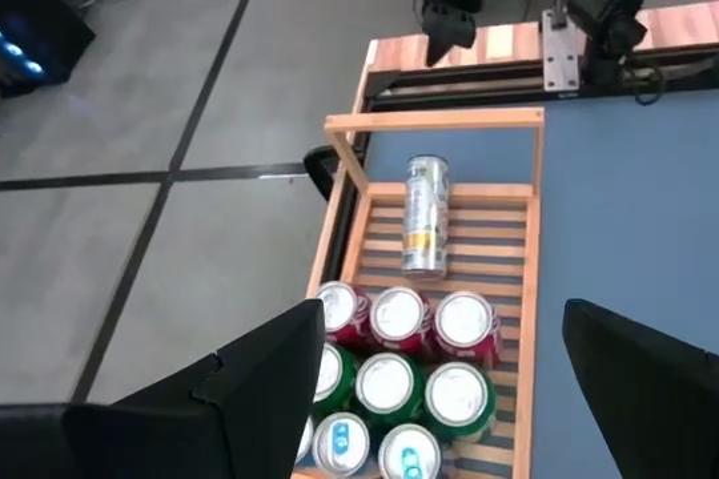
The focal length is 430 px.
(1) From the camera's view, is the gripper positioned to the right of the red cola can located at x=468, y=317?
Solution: No
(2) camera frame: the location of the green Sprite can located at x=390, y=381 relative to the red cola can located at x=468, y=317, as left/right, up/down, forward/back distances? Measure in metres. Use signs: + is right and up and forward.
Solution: [-0.072, -0.056, -0.013]
